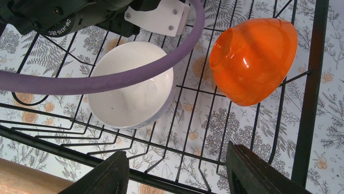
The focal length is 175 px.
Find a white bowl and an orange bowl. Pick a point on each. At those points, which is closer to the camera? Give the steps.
White bowl: at (132, 103), depth ≈ 27.1 cm
Orange bowl: at (251, 60), depth ≈ 18.8 cm
Compare the depths: 18.8 < 27.1
Closer to the camera: orange bowl
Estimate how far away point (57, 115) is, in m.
0.307
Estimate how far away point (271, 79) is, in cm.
18.3
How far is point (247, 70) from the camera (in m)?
0.192
